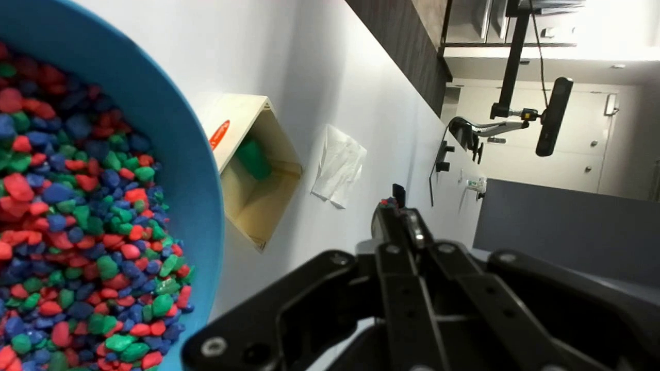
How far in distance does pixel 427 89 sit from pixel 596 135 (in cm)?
216.2

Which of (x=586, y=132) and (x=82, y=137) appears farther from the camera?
(x=586, y=132)

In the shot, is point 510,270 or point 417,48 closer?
point 510,270

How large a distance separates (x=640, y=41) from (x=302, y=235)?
473.8 centimetres

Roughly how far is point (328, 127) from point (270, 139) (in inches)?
8.77

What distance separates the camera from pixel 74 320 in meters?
0.152

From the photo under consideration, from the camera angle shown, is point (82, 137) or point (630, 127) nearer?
point (82, 137)

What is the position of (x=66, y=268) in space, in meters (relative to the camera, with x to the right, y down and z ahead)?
(-0.104, 0.031, 0.147)

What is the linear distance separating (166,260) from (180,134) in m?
0.057

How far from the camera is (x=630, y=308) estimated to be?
97 millimetres

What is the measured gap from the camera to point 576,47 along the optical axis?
4038mm

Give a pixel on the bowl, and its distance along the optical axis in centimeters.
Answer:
(206,175), 17.7 centimeters

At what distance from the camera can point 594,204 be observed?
126.22 inches

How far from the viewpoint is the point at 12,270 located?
0.135m

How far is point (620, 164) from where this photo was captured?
14.534 feet

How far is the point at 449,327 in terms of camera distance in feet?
0.306

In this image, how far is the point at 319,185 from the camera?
67.5cm

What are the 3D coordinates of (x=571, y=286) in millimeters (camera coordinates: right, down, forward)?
(67, 27, 106)
